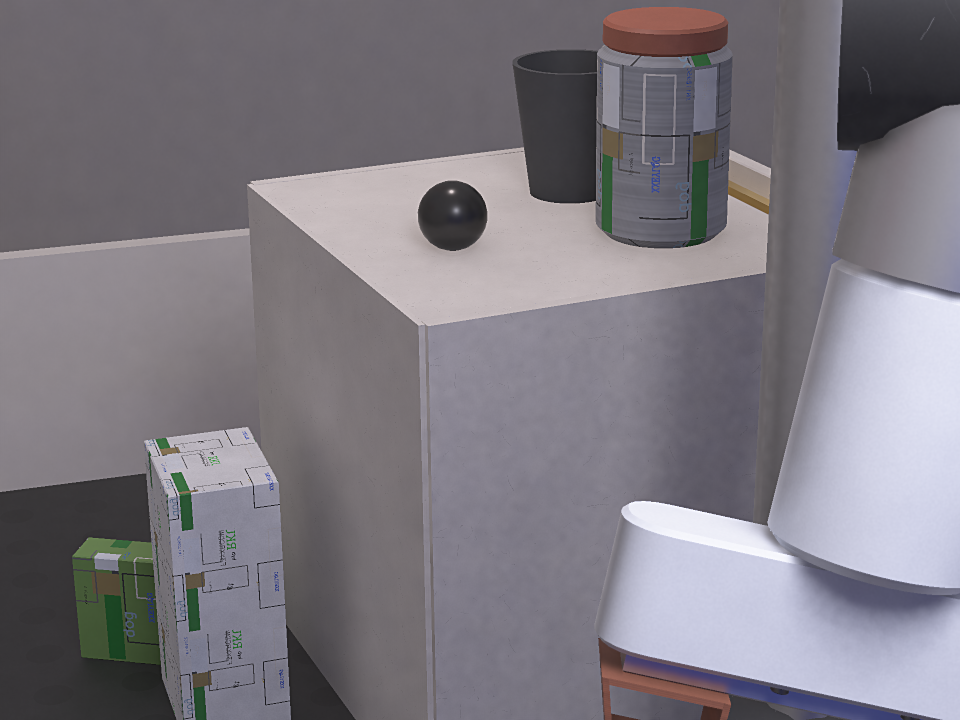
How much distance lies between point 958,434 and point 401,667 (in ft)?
2.285

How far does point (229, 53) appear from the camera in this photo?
3701 mm

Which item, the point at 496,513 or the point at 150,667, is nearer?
the point at 496,513

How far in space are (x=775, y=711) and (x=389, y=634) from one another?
0.918 ft

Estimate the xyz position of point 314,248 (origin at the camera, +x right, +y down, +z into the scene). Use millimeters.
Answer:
(-96, -65, 1170)

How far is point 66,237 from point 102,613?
2.417 meters

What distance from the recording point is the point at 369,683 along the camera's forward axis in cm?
120.2

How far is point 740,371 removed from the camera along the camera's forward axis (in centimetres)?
111.6

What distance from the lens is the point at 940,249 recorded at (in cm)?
47.4

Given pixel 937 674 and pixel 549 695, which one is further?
pixel 549 695

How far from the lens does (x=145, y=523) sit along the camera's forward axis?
4.940 feet

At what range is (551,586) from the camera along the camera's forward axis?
3.645 ft

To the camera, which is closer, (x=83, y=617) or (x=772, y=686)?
(x=772, y=686)

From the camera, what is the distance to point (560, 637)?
112.5cm

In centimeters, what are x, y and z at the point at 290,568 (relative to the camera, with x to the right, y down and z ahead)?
(-12.5, 13.7, 132.4)

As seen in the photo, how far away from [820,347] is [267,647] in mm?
758

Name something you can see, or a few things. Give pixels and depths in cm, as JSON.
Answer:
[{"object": "cup", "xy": [559, 123], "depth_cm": 120.7}, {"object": "box", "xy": [218, 576], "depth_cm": 118.0}]

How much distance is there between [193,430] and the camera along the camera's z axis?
1.815 m
